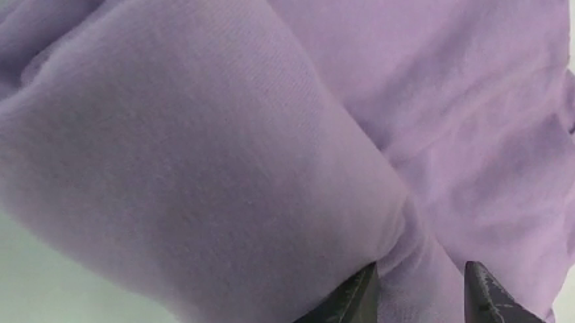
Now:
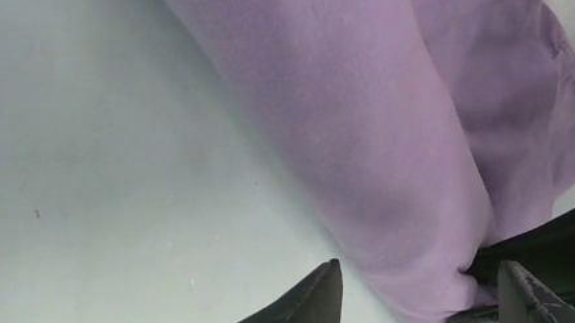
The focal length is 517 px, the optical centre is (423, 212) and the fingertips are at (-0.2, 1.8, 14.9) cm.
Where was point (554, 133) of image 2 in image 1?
[572, 202]
